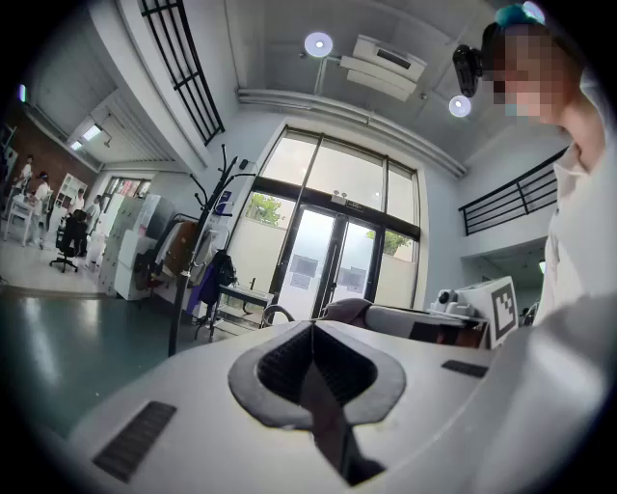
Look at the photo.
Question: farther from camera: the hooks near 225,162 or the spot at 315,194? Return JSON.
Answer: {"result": "spot at 315,194"}

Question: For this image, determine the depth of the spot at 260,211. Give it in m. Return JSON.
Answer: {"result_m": 2.51}

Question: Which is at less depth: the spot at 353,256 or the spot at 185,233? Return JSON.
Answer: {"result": "spot at 185,233"}

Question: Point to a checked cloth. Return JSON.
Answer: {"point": null}

